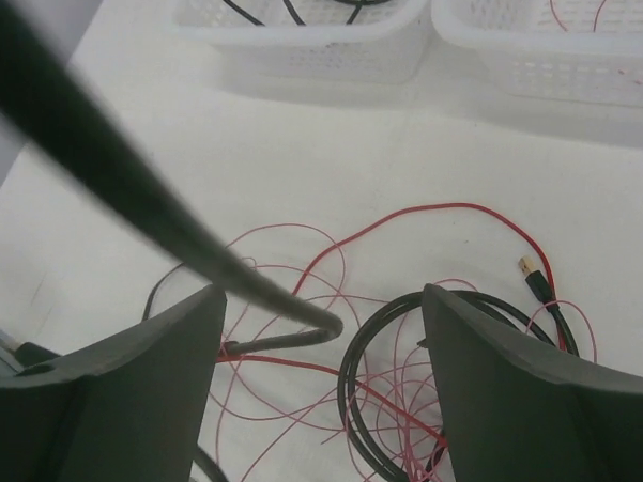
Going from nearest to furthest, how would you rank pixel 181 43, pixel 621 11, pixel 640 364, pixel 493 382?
1. pixel 493 382
2. pixel 640 364
3. pixel 621 11
4. pixel 181 43

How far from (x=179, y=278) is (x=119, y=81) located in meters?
0.346

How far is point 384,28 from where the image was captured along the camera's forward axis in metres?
0.286

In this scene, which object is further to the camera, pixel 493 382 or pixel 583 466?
pixel 493 382

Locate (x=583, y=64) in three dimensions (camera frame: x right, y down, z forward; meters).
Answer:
(0.152, -0.102, 0.240)

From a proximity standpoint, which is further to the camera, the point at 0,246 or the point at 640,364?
the point at 0,246

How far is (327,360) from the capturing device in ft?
1.085

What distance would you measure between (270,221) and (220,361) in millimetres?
136

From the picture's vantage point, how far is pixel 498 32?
24.7 cm

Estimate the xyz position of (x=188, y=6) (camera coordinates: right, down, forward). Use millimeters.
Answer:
(-130, -230, 413)

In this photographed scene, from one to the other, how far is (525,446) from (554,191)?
0.277 m

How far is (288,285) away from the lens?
1.211 feet

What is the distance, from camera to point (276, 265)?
0.381m

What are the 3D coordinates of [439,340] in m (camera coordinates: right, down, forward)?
(0.037, 0.031, 0.129)

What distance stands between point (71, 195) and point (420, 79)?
0.464 meters

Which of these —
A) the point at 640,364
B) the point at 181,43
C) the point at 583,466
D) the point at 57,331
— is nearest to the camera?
the point at 583,466

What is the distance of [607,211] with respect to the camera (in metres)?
0.285

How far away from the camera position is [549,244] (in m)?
0.293

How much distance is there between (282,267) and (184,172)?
0.606 feet

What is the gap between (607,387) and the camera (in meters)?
0.062

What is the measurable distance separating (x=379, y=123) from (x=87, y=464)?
0.363 m

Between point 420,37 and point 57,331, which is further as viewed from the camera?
point 57,331

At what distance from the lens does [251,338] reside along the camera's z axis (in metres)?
0.366
